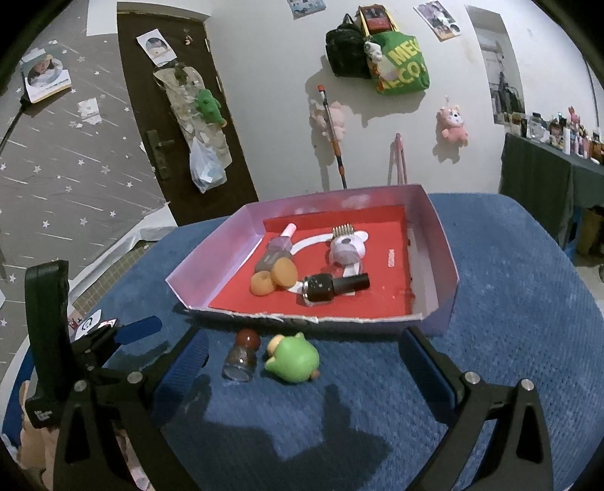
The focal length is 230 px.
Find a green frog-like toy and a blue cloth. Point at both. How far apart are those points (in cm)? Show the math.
Green frog-like toy: at (294, 358), depth ≈ 17.8 cm
Blue cloth: at (361, 426), depth ≈ 14.0 cm
Gap across the image ≈ 7.0 cm
Depth gap = 17.8 − 14.0 = 3.8 cm
Straight-line distance = √(gap across the image² + depth gap²) = √(7.0² + 3.8²) = 8.0 cm
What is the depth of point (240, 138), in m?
1.459
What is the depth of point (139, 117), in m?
0.699
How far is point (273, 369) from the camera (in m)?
0.182
